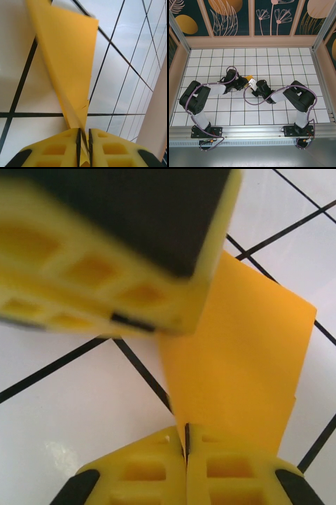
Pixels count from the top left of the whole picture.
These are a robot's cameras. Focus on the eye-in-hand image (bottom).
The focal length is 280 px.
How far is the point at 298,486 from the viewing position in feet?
0.18

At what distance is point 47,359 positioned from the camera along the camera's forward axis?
0.12 m

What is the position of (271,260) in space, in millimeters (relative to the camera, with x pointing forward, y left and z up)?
(175, -67, 49)

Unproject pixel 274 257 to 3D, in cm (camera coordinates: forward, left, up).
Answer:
(17.7, -6.9, 5.2)

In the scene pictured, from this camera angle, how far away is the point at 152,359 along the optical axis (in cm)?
12.6

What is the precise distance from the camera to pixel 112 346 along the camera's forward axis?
12.6 cm

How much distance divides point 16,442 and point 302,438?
11.9cm

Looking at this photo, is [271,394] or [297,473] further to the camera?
[271,394]

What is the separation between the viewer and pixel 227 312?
144 mm

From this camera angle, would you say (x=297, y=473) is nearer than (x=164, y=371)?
Yes

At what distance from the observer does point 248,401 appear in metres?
0.12

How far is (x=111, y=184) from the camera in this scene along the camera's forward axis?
0.104 ft

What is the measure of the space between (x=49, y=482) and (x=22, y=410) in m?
0.03

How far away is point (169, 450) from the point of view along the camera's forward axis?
0.07 metres

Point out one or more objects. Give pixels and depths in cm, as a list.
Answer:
- sheet (243,372): 13.1 cm

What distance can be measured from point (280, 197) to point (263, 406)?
17.1 centimetres

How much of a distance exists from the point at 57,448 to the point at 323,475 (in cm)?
11.2

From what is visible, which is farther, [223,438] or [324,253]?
[324,253]
